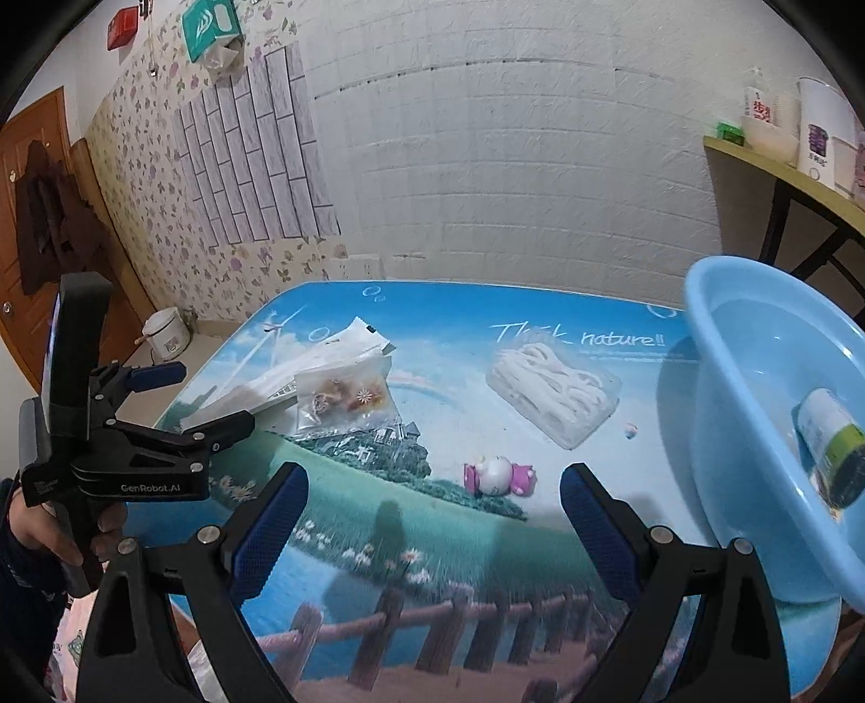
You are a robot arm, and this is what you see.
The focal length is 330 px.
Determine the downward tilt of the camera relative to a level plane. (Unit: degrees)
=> 38 degrees
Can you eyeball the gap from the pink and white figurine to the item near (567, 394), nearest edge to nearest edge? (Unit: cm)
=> 2.8 cm
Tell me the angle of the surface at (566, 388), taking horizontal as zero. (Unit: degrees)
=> 2 degrees
